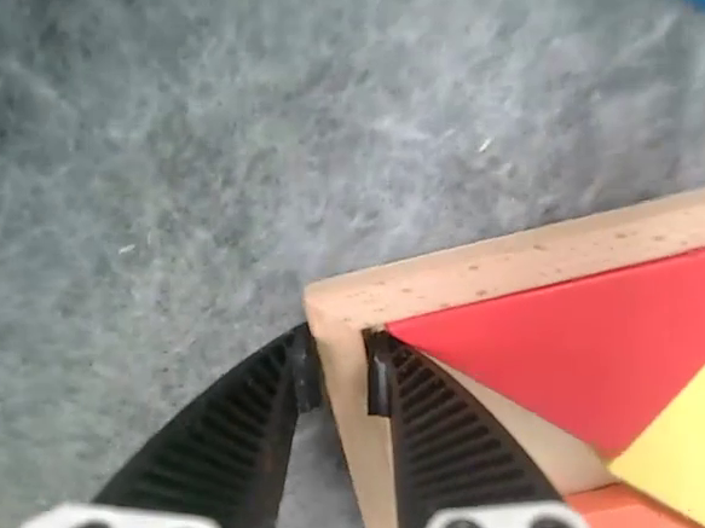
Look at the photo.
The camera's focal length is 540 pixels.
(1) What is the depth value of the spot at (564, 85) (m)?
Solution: 0.110 m
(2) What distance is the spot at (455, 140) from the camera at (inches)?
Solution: 4.4 in
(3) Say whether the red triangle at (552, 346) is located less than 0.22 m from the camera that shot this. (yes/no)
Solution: yes
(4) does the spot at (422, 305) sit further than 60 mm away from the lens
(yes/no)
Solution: yes
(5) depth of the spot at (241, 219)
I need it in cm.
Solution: 11.4 cm
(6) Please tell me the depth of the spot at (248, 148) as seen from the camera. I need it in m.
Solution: 0.109 m
